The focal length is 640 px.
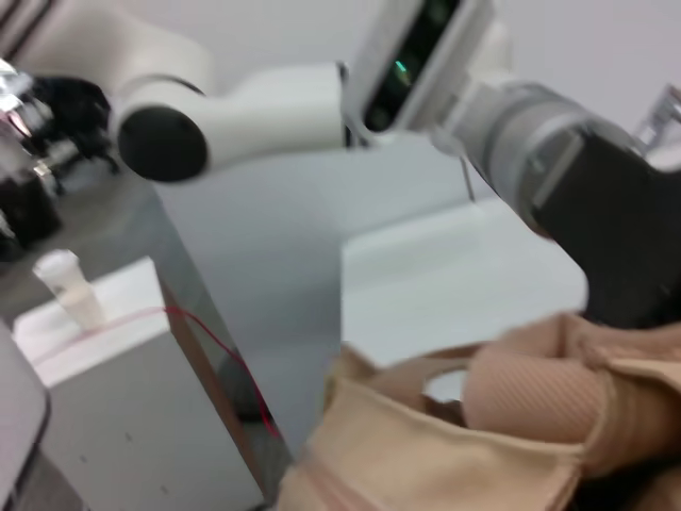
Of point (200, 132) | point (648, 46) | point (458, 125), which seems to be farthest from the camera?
point (648, 46)

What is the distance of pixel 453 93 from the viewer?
0.30 meters

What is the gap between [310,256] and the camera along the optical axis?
0.91 metres

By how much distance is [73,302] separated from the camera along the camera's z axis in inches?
48.72

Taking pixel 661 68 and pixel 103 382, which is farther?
pixel 103 382

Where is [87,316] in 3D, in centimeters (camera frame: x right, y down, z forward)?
(-50.3, 11.6, 125.7)

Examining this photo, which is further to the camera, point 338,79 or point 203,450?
point 203,450

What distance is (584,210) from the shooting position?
230 millimetres

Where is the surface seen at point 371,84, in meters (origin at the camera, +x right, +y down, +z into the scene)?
(0.011, -0.076, 0.286)

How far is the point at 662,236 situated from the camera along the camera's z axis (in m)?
0.19

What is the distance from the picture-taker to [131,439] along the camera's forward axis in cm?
125.0

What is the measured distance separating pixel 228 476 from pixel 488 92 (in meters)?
1.19

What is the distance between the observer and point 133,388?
47.10 inches

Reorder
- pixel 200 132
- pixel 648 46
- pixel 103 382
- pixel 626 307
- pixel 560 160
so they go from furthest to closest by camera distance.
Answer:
pixel 103 382
pixel 648 46
pixel 200 132
pixel 560 160
pixel 626 307

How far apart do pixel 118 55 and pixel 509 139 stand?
296mm

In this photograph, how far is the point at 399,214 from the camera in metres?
0.88

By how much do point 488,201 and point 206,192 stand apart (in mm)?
379

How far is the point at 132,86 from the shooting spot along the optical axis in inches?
16.91

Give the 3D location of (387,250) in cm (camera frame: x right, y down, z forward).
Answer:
(5.3, -0.8, 85.2)

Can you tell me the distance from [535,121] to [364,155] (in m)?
0.58

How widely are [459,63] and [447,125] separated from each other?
0.098 feet

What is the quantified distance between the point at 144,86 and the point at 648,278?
1.125 ft
